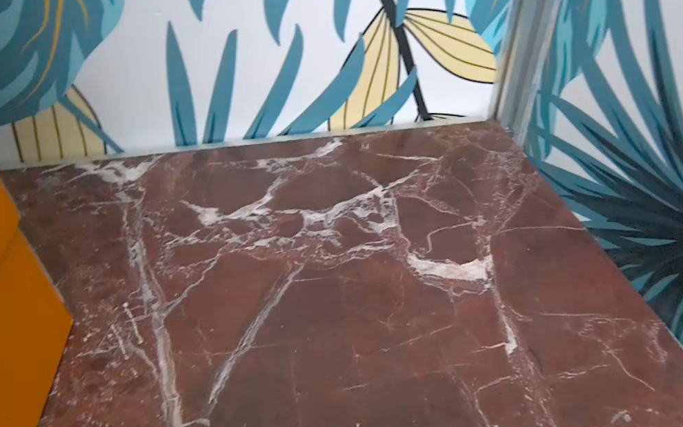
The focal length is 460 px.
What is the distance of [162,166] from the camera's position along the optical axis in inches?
17.47

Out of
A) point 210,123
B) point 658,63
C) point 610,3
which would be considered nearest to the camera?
point 658,63

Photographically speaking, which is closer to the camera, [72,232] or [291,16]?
[72,232]

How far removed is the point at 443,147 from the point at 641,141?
17.4cm

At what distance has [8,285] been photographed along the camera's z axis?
252 mm

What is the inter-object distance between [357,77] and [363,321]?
0.906 feet

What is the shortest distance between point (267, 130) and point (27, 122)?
217 millimetres

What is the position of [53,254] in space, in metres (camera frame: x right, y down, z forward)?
(-0.210, 0.030, 0.360)

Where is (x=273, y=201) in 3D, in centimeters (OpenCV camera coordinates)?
(-5.6, -0.8, 40.5)

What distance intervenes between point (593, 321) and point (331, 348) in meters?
0.182

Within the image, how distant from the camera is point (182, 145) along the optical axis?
50.5 cm

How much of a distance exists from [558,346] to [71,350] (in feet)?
1.017

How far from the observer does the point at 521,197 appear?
407mm

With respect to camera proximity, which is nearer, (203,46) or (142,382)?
(142,382)

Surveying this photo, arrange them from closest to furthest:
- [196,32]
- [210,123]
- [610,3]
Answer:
1. [610,3]
2. [196,32]
3. [210,123]

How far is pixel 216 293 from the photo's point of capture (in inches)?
12.98

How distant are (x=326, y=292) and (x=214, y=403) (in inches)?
3.96

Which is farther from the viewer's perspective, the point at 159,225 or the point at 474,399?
the point at 159,225

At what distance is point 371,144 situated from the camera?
472 mm

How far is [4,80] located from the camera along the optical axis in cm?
44.4

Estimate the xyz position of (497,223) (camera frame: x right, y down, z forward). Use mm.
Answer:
(132, 9, 382)

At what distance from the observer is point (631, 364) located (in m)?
0.278

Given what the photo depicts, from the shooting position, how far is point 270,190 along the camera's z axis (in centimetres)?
41.5
